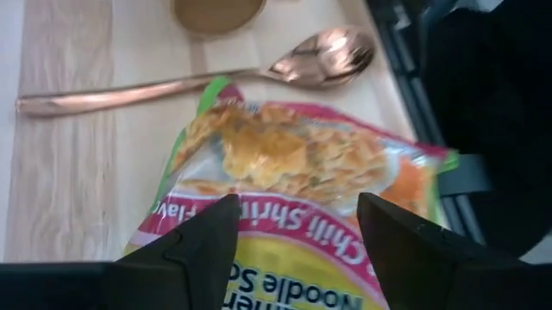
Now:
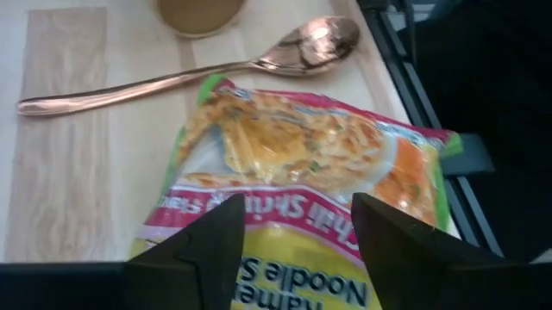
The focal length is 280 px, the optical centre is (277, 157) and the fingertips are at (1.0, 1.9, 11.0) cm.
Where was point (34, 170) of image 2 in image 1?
[35, 173]
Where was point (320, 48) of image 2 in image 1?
[336, 61]
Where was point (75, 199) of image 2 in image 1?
[80, 205]
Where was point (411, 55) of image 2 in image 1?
[421, 72]
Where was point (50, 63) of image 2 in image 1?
[50, 57]
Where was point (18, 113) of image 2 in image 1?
[17, 110]
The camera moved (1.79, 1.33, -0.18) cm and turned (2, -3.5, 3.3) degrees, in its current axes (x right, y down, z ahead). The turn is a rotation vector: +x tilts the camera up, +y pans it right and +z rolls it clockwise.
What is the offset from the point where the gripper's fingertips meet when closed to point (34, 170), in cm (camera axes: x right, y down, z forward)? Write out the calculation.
In image 1: (35, 173)
Lens distortion: small
With the camera's turn undone = (35, 173) rotated by (-2, 3.5, -3.3) degrees = (64, 195)
Disparity in x = 64 - 34 = 30 px
Pixels from centre = 64 - 277 = -213 px
Depth = (focal length · move right - pixels from centre · move ahead) / disparity = (280 · 1.79 - (-213) · (-0.18)) / 30 = (501.2 - 38.34) / 30 = 462.86 / 30 = 15.4 cm
Right of the camera ≈ -13.6 cm
Down from the camera ≈ 0.7 cm
Offset = (right, down, depth) - fingertips = (-13.6, 0.7, 15.4) - (1.0, 1.9, 11.0) = (-14.6, -1.2, 4.4) cm
Would the fingertips close on that exact spot? no
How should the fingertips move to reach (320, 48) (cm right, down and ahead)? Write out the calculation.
In image 1: (336, 61)
Lens distortion: small
With the camera's turn undone = (336, 61) rotated by (-2, 3.5, -3.3) degrees = (348, 67)
Disparity in x = 348 - 320 = 28 px
Pixels from centre = 348 - 277 = 71 px
Depth = (focal length · move right - pixels from centre · move ahead) / disparity = (280 · 1.79 - 71 · (-0.18)) / 28 = (501.2 - (-12.78)) / 28 = 513.98 / 28 = 18.4 cm
Right of the camera = (x - centre x) · depth / focal length = (320 - 277) · 18.4 / 280 = 2.8 cm
Down from the camera = (y - centre y) · depth / focal length = (48 - 157) · 18.4 / 280 = -7.2 cm
Offset = (right, down, depth) - fingertips = (2.8, -7.2, 18.4) - (1.0, 1.9, 11.0) = (1.8, -9.1, 7.4) cm
Would the fingertips close on that exact spot? no
